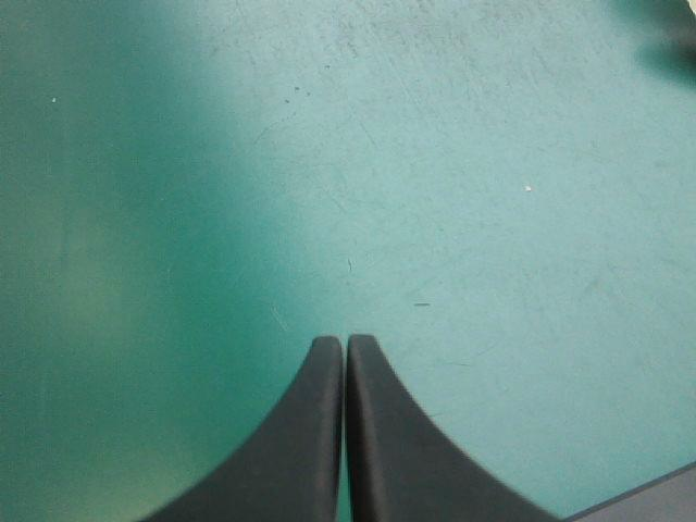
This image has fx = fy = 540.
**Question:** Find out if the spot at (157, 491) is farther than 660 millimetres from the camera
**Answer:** no

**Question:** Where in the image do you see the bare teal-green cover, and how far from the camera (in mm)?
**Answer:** (458, 163), 367 millimetres

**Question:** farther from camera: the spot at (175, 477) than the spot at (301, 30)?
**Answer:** no

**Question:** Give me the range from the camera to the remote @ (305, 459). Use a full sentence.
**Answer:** I can't spot any remote.

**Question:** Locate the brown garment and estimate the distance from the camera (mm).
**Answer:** The camera can't see the brown garment from here.

